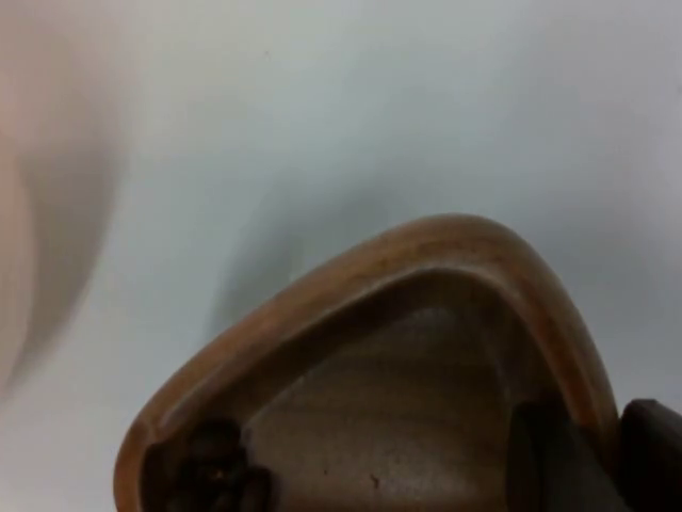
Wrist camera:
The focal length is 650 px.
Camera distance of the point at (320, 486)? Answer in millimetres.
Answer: 127 millimetres
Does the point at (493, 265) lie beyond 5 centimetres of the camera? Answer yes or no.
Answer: yes
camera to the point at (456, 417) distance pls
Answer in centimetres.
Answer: 12.2 centimetres
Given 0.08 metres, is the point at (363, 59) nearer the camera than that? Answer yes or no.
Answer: no
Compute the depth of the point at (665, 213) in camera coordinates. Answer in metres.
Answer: 0.176 metres
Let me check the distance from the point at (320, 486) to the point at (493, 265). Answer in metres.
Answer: 0.055 metres
